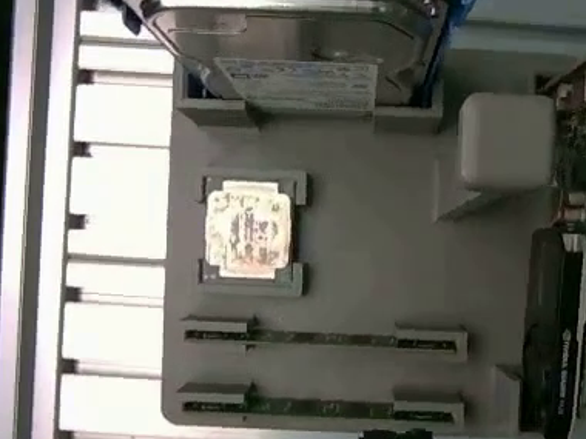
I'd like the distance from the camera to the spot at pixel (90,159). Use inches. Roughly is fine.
It's roughly 14 inches from the lens.
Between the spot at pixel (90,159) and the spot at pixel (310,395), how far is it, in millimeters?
Just about 175 millimeters.
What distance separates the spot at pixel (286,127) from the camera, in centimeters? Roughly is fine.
About 33 centimeters.
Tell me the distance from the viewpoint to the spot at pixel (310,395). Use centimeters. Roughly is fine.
Close to 32 centimeters.
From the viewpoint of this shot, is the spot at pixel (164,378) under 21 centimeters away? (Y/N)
N
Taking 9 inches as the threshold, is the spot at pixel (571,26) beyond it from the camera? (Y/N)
Y
